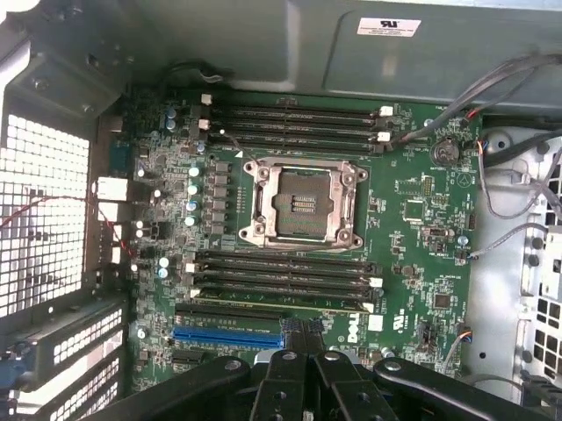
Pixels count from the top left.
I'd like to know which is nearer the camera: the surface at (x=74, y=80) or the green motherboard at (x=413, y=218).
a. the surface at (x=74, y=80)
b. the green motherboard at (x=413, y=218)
a. the surface at (x=74, y=80)
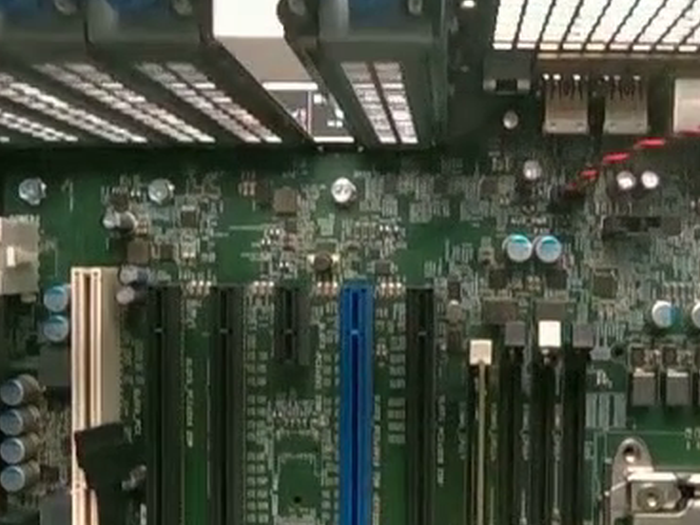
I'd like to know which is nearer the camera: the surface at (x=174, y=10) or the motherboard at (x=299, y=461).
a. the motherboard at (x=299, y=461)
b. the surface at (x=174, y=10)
b. the surface at (x=174, y=10)
